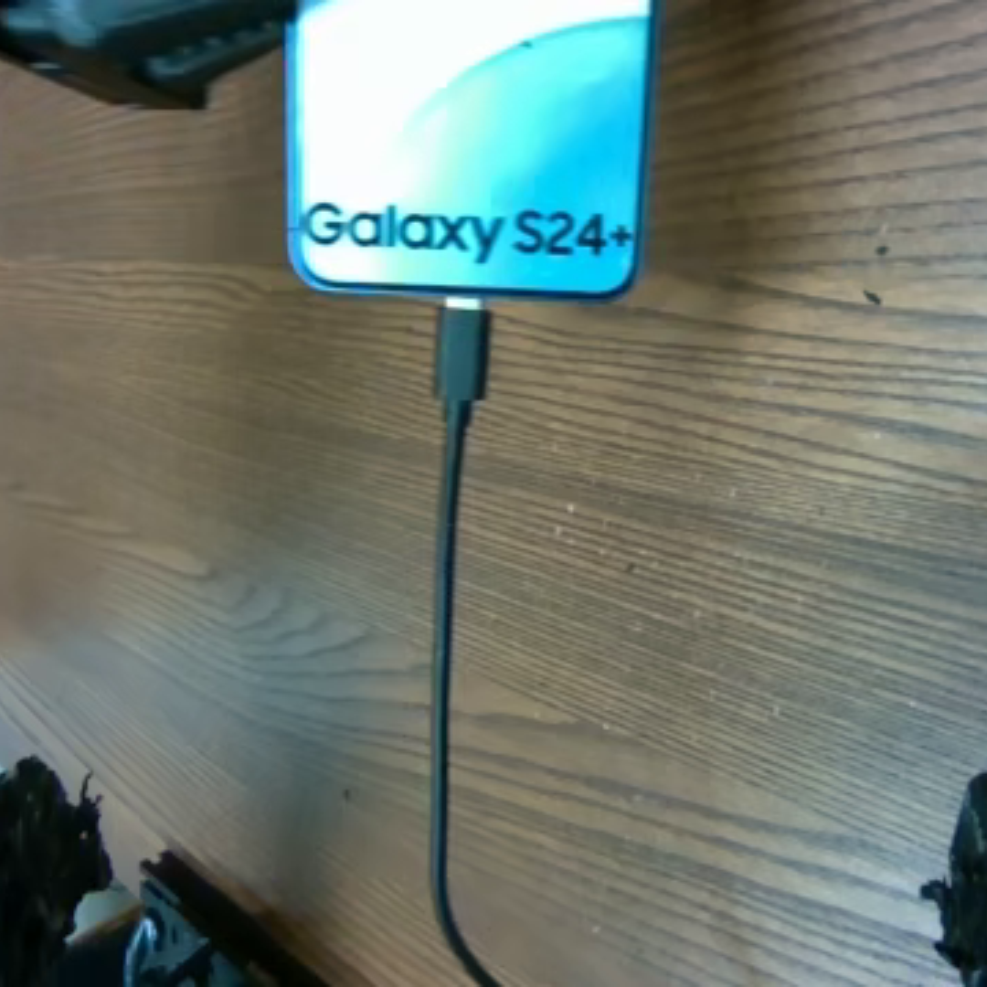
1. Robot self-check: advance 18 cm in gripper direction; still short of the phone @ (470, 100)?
No.
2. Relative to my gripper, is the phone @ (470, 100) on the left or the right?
Left.
